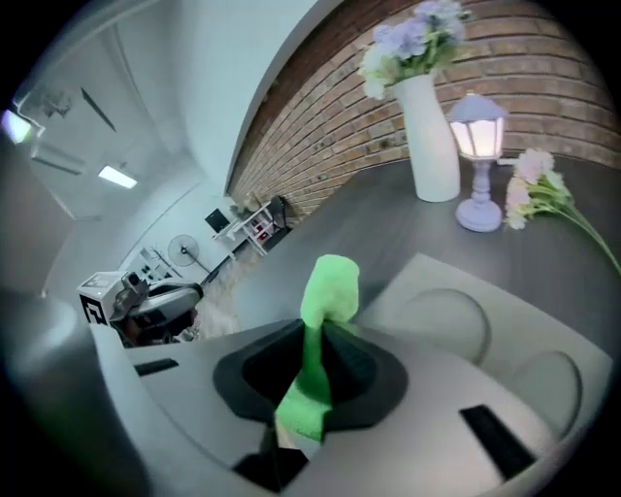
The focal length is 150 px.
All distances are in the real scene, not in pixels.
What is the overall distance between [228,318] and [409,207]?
2238 mm

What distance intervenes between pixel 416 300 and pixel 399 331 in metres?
0.03

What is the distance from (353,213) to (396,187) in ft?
0.49

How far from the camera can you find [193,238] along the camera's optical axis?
3.19 m

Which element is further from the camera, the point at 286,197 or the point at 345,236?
the point at 286,197

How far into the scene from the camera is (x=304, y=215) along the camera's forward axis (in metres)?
1.50

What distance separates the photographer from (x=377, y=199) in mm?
378

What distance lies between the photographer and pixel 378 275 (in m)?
0.21

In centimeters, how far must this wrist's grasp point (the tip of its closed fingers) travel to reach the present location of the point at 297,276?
21.3

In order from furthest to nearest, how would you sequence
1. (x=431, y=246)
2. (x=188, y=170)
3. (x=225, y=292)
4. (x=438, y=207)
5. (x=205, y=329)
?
(x=188, y=170) > (x=225, y=292) > (x=205, y=329) > (x=438, y=207) > (x=431, y=246)

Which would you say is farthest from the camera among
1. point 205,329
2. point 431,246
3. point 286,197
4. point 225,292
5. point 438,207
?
point 225,292

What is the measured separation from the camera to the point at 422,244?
0.20 meters

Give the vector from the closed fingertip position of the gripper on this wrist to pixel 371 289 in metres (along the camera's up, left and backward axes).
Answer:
(-0.006, -0.089, -0.093)

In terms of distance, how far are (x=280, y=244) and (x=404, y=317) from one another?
454 mm

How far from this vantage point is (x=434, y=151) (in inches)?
7.38

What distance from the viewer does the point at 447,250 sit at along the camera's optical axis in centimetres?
16.8

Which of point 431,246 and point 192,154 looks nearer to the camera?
point 431,246

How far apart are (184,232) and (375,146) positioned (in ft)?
14.35

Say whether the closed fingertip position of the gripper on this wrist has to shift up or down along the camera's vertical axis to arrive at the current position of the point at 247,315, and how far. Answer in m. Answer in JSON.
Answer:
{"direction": "down", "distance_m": 0.100}

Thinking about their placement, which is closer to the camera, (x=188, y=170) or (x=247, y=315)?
(x=247, y=315)

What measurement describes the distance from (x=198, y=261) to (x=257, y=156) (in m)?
3.51

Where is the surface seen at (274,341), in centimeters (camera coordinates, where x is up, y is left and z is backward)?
(-4.8, 2.1, -6.8)

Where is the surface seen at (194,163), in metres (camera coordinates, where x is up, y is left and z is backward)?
(2.215, 3.084, -2.849)

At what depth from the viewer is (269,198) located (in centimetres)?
180.9

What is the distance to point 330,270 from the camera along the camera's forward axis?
128 mm

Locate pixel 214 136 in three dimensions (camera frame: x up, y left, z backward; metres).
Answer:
(1.238, 1.085, -1.190)

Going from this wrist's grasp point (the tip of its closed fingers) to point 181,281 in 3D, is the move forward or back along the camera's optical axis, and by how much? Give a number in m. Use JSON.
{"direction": "forward", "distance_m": 0.065}
